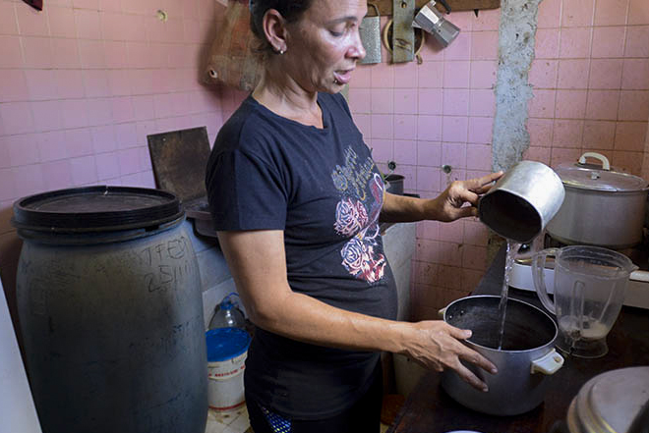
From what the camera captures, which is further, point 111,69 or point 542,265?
point 111,69

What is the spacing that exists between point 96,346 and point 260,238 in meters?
1.09

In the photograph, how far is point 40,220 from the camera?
62.6 inches

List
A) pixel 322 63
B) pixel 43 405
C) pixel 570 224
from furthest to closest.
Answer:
pixel 43 405 > pixel 570 224 > pixel 322 63

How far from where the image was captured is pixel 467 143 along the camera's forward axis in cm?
242

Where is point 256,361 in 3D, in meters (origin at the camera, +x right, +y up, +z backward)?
(-0.14, -0.31, -1.07)

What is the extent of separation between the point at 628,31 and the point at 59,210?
229 cm

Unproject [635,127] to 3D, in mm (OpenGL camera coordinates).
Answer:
(1348, 388, -2041)

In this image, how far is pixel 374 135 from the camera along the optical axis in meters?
2.65

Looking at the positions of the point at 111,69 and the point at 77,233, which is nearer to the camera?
the point at 77,233

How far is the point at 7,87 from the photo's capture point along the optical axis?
80.3 inches

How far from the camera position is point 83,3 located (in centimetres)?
227

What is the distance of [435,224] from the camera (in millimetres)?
2600

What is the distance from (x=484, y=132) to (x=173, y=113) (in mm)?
1624

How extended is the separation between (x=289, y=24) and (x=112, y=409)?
143cm

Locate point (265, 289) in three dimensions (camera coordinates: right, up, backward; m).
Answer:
(-0.10, -0.12, -0.84)

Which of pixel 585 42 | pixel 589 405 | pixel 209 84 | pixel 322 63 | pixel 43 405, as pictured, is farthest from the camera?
pixel 209 84

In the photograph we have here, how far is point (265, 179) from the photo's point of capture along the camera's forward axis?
843 mm

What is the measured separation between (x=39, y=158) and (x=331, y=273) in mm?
1715

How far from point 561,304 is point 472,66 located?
1532mm

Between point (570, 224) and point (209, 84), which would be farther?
point (209, 84)

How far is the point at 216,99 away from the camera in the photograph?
2974 mm

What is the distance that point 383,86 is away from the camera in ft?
8.39
